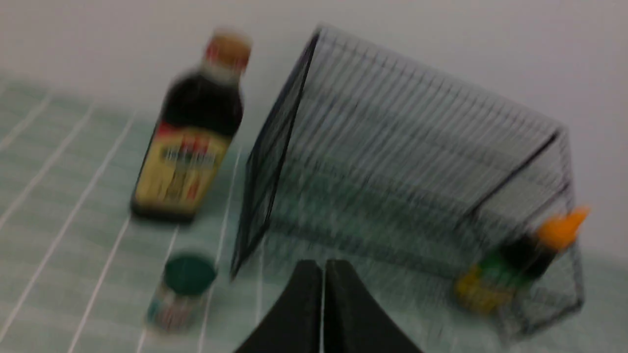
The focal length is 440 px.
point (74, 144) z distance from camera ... 47.0 centimetres.
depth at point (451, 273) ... 58.9 centimetres.
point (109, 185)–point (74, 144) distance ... 6.4 centimetres.
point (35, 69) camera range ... 52.4 centimetres.
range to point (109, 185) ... 45.2 centimetres.
